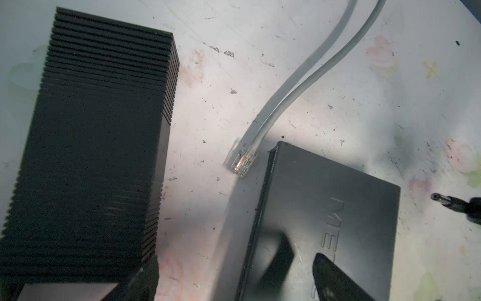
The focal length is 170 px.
Prompt: In the wrist camera's image, what's the vertical gap between the black ribbed box @ x=79, y=232 and the gripper's pointing direction (cm)?
Response: 1.7 centimeters up.

Prompt: how far left or right do the fingers have to go to be in line with the black ribbed box @ x=79, y=232
(in cm)
Response: From here, 8.2 centimeters left.

